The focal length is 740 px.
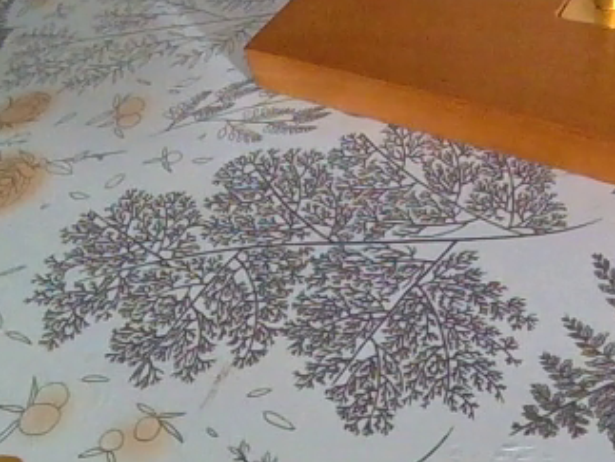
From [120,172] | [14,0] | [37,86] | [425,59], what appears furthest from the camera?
[14,0]

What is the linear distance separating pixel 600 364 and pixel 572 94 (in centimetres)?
8.1

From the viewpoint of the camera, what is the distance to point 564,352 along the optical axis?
0.174 metres

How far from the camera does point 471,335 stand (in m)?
0.183

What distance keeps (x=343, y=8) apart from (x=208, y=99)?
5.8cm

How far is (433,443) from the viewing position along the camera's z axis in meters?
0.168

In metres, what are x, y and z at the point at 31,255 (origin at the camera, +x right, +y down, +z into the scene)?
(-0.085, 0.008, 0.239)

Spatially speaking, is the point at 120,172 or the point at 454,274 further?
the point at 120,172

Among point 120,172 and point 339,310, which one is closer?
point 339,310

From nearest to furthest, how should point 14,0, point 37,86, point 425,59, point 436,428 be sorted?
1. point 436,428
2. point 425,59
3. point 37,86
4. point 14,0

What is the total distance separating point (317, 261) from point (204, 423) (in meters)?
0.053

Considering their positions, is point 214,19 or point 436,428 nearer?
point 436,428

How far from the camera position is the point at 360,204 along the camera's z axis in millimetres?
220

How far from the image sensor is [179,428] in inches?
7.34

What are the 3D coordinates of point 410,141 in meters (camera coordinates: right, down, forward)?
(0.033, -0.028, 0.232)

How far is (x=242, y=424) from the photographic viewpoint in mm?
183

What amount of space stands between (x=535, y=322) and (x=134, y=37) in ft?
0.675

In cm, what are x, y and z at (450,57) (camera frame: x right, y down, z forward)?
(4.5, -5.4, 22.8)

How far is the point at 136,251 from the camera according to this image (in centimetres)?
22.9

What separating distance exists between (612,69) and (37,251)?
183 mm

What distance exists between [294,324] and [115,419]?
0.050 meters

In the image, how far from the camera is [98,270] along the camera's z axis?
228mm

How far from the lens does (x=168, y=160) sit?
25.3cm
